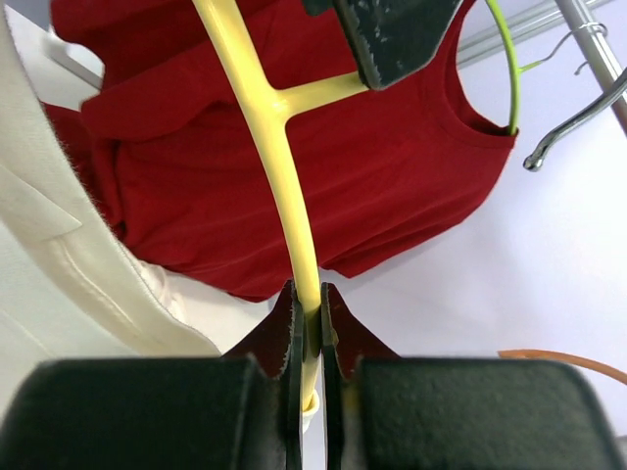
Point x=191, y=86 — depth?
317mm

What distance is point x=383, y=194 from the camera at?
476mm

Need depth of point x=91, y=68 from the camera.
466mm

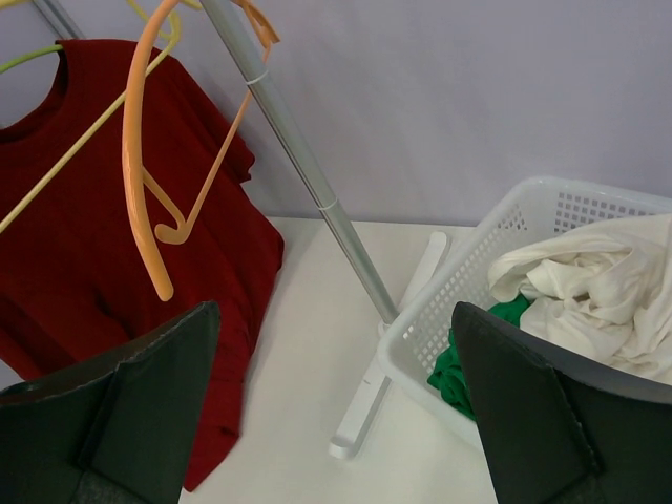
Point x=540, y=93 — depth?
476mm

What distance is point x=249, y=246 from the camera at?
712mm

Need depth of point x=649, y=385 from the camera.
73mm

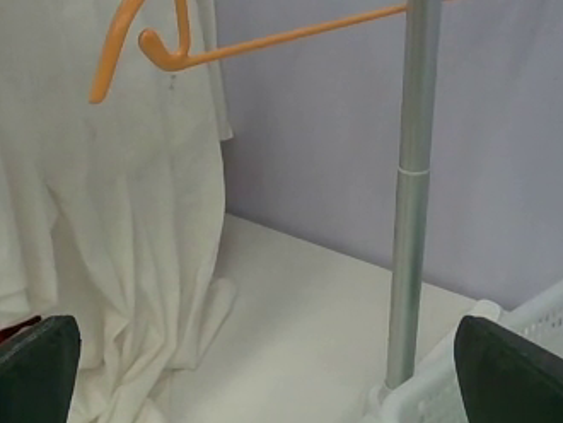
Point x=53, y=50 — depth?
504mm

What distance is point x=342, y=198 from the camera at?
813mm

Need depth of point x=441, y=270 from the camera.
778mm

